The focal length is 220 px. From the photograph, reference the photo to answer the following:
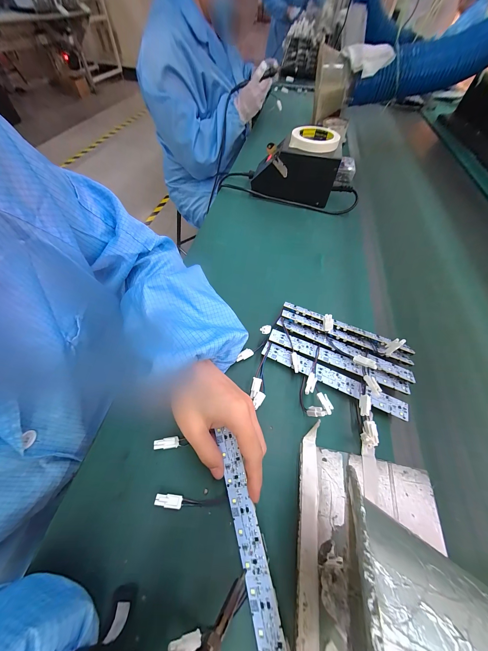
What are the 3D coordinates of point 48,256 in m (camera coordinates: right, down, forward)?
(-0.205, -0.073, 0.226)

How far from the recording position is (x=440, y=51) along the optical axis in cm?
59.2

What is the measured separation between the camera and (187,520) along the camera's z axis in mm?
216

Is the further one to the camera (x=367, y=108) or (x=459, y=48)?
(x=367, y=108)

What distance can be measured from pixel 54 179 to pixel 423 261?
0.561 m

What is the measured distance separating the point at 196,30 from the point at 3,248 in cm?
94.9

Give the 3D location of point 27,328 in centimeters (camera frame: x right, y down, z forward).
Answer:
(-21.8, 0.3, 21.7)

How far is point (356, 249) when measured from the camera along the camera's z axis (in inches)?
17.29

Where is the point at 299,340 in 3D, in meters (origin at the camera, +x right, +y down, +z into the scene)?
(0.079, 0.022, 0.310)

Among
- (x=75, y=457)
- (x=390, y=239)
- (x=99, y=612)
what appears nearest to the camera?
(x=99, y=612)

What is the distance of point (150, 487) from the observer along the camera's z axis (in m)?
0.233

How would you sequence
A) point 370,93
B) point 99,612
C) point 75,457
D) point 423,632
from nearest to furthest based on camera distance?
point 423,632 → point 99,612 → point 75,457 → point 370,93

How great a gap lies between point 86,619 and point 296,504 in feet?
0.616

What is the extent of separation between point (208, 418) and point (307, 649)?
0.634ft

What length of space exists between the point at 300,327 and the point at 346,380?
9.4cm

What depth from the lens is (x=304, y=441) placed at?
0.252 meters

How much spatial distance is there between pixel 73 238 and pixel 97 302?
8.7cm

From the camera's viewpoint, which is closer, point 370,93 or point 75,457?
point 75,457

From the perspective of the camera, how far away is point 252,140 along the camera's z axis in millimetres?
787

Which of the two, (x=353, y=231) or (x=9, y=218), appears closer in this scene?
(x=9, y=218)

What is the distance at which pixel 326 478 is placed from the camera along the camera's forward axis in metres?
0.235

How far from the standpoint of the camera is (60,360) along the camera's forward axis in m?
0.256

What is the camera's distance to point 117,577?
0.633ft
